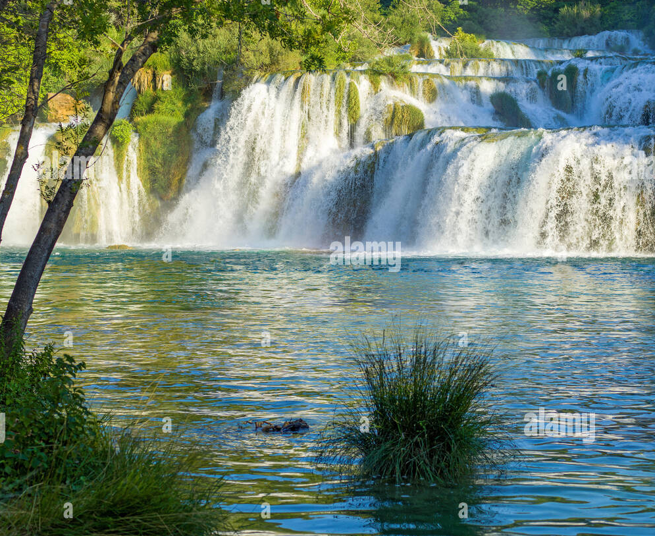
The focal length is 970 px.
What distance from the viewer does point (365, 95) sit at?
39098 millimetres

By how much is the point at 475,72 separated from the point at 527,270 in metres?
21.1

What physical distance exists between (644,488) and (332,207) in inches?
1166

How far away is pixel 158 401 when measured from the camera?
9723 millimetres

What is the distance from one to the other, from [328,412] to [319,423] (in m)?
0.45

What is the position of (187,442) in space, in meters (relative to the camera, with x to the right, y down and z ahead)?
(-1.15, 1.43, 8.01)

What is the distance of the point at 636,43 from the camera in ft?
194

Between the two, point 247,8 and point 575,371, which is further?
point 575,371

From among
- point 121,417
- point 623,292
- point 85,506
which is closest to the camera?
point 85,506

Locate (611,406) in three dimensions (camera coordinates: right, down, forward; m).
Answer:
(2.80, 1.36, 9.45)

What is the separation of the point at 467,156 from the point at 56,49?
2225 centimetres

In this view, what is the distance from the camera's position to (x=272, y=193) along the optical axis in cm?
3899

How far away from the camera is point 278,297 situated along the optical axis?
19.5 meters

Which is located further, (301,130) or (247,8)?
(301,130)

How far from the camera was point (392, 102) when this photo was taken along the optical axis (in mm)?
38581

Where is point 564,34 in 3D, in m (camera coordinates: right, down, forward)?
(16.32, -16.08, 66.65)

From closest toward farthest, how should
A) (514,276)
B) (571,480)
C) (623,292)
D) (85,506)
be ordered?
(85,506) → (571,480) → (623,292) → (514,276)

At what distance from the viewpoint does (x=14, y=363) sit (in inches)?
303

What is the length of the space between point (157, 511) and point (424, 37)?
153ft

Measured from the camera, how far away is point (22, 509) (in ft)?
17.2

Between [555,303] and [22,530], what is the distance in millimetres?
13940

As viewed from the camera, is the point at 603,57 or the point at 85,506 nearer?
the point at 85,506

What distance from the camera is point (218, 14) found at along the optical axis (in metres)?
7.95
